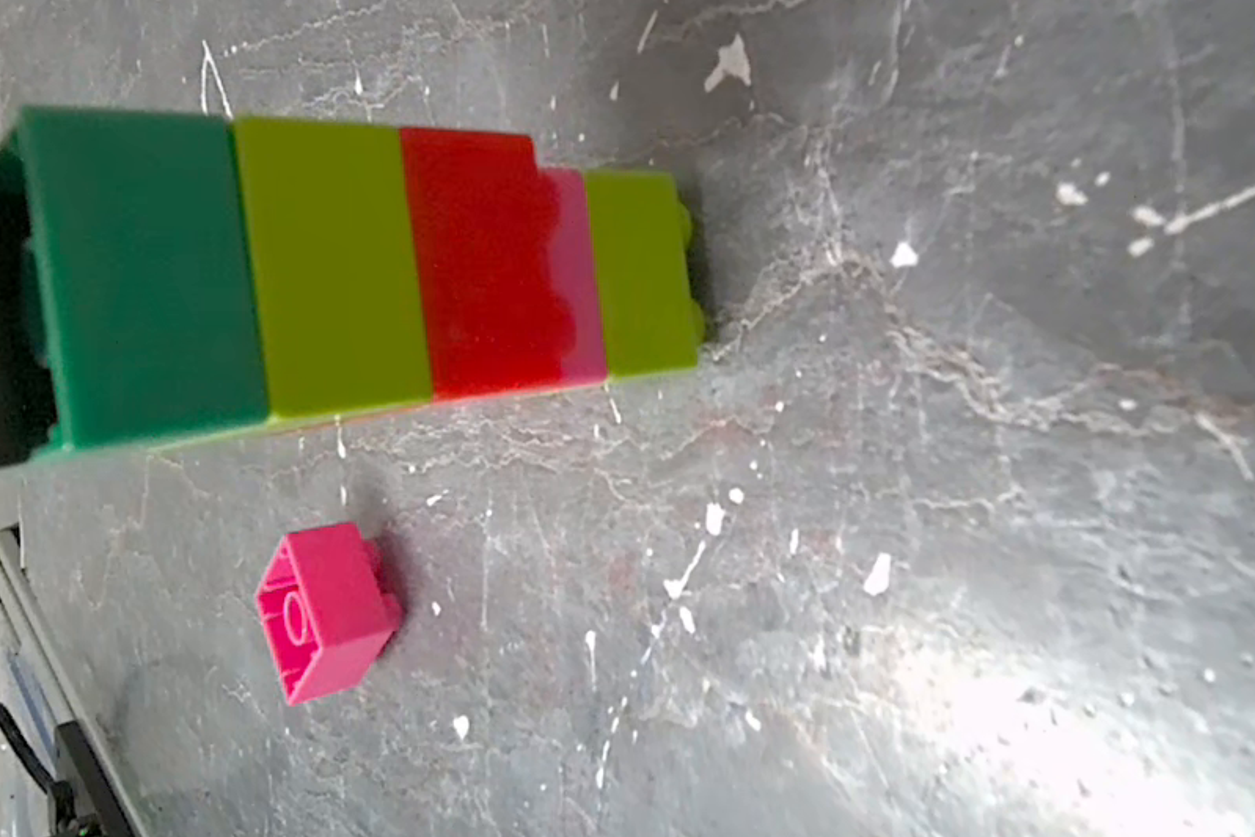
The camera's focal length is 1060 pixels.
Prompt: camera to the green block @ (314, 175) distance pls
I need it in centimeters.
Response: ~12.4 centimeters

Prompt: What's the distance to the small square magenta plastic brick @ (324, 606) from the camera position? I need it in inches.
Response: ~10.4 inches

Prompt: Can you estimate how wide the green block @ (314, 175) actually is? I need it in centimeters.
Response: ~1.9 centimeters

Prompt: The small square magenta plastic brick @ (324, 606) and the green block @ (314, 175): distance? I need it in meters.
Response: ~0.170 meters

